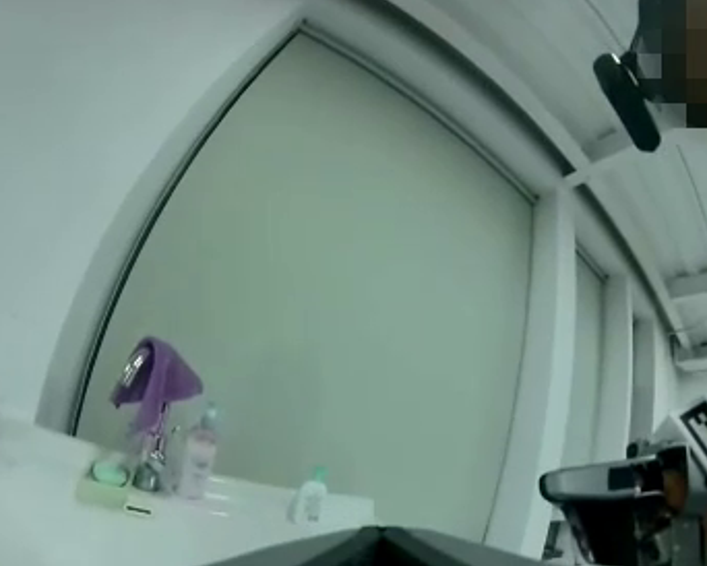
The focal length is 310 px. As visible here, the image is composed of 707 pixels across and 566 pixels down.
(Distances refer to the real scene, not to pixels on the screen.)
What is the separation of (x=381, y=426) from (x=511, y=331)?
0.818 m

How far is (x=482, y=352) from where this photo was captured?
1.224 metres

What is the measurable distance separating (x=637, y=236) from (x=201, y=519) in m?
2.745

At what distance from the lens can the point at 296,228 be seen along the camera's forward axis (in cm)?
102.3

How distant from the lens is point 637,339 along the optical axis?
2164 mm

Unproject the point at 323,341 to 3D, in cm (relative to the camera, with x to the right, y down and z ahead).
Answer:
(-9.3, 17.6, 94.1)

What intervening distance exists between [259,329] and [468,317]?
826mm

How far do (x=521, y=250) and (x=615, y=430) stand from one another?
52.43 inches

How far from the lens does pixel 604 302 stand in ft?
6.425

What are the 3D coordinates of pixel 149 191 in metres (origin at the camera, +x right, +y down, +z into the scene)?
(-0.517, -0.259, 0.766)

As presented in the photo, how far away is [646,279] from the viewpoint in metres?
2.041

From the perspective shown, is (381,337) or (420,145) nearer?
(381,337)

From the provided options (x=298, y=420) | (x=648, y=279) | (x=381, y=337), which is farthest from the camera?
(x=648, y=279)

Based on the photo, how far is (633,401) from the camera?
191.7 cm

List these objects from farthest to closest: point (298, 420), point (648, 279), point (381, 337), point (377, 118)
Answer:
point (648, 279) → point (377, 118) → point (381, 337) → point (298, 420)

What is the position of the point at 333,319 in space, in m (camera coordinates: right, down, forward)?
(-0.062, 0.111, 0.980)

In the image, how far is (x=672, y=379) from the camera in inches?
88.00

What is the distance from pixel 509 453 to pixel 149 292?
4.778ft

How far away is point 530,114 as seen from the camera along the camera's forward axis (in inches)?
57.77

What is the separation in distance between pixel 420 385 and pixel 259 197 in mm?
823

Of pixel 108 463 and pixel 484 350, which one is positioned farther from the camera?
pixel 484 350

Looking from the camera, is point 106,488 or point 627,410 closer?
point 106,488

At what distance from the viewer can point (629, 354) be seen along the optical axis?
1639 mm
